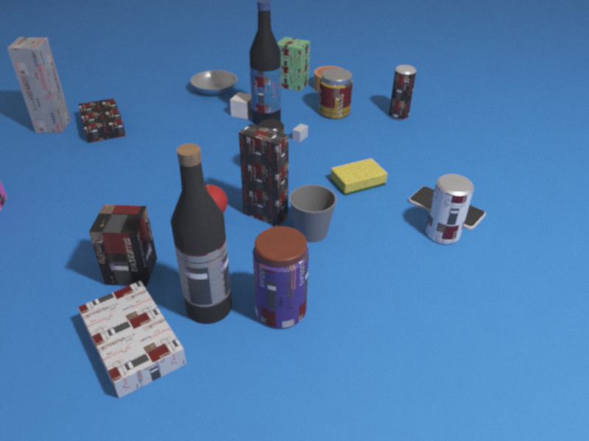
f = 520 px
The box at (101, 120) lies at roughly 1.27 m from the camera.
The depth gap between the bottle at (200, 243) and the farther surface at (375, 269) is 0.21 m.
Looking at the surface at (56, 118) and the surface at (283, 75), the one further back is the surface at (283, 75).
